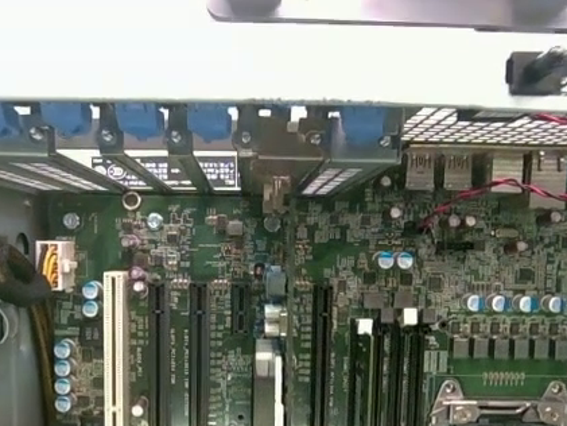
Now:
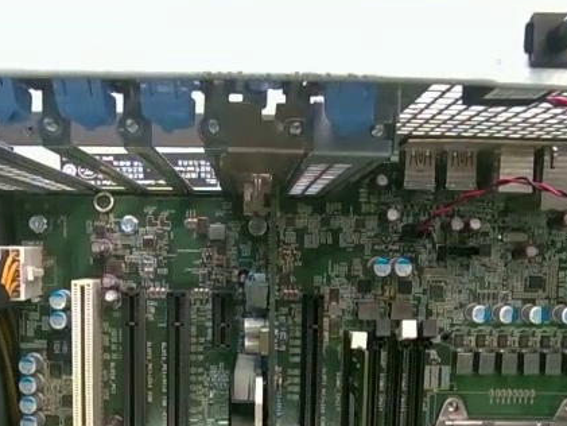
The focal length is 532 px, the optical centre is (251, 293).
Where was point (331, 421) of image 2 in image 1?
[339, 401]
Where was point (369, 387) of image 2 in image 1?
[374, 370]
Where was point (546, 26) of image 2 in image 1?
[523, 61]
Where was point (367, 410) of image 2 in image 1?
[372, 391]
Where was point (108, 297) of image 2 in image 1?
[136, 287]
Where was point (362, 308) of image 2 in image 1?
[368, 297]
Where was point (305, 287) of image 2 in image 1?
[315, 279]
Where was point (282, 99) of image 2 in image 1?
[304, 114]
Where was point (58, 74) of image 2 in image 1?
[127, 101]
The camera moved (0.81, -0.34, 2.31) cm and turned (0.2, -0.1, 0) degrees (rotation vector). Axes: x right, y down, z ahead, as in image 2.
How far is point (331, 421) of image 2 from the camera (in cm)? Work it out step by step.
Same point in image 1: (339, 401)
Lens distortion: small
Without the rotation = (339, 401) rotated by (-0.2, 0.1, 0) degrees = (340, 403)
Shift in y = 403 - 421 = -18 px
Pixels from centre = 403 - 293 = 110 px
Depth = (focal length · move down - pixels from centre · move ahead) / shift = (532 · (-0.34) - 110 · 2.31) / (-18) = (-180.88 - 254.1) / (-18) = -434.98 / (-18) = 24.2 cm
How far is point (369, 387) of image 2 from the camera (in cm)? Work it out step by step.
Same point in image 1: (374, 370)
Lens distortion: small
Without the rotation = (374, 370) rotated by (-0.2, 0.1, 0) degrees = (375, 372)
Shift in y = 372 - 387 = -15 px
Pixels from centre = 372 - 293 = 79 px
Depth = (focal length · move down - pixels from centre · move ahead) / shift = (532 · (-0.34) - 79 · 2.31) / (-15) = (-180.88 - 182.49) / (-15) = -363.37 / (-15) = 24.2 cm
